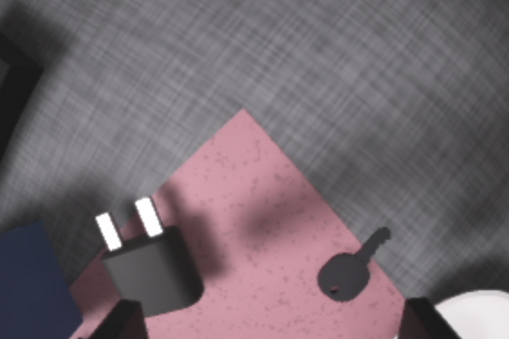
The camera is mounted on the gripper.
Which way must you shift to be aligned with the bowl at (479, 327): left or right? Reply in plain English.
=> With respect to the fingers, the bowl at (479, 327) is located on the right.
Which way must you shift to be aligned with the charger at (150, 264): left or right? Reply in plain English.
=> With respect to the fingers, the charger at (150, 264) is located on the left.
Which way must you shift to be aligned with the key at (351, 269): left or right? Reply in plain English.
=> With respect to the fingers, the key at (351, 269) is located on the right.
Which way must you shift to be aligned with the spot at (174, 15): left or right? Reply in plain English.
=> With respect to the fingers, the spot at (174, 15) is located on the left.
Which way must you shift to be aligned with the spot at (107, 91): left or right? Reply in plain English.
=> With respect to the fingers, the spot at (107, 91) is located on the left.
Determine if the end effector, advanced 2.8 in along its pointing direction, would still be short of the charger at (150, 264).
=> Nope
